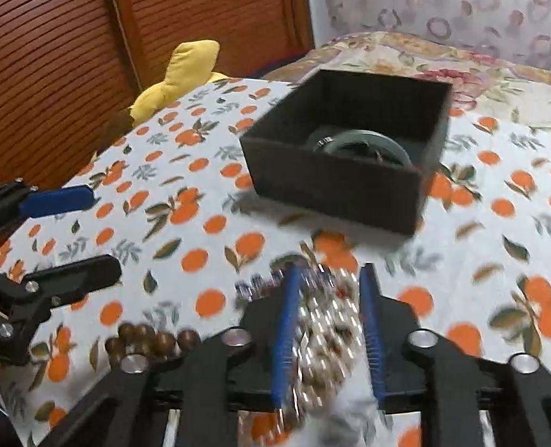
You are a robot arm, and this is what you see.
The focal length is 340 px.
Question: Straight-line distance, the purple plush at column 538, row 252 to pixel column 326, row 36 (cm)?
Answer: I can't see the purple plush here.

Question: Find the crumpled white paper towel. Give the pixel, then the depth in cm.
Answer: There isn't a crumpled white paper towel in this view.

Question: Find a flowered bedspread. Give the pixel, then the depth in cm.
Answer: column 495, row 80, 88.5 centimeters

